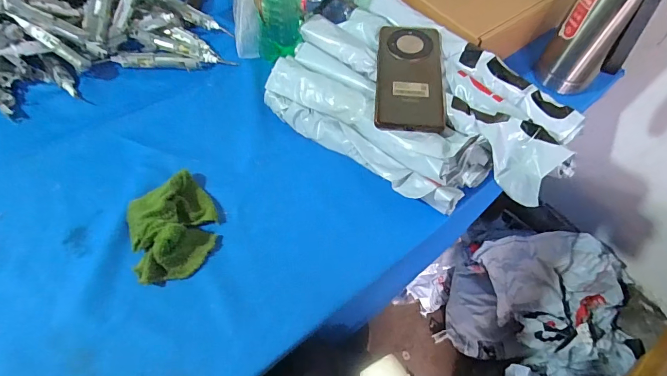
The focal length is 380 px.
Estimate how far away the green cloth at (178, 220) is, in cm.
39.0
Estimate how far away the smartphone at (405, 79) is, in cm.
44.7
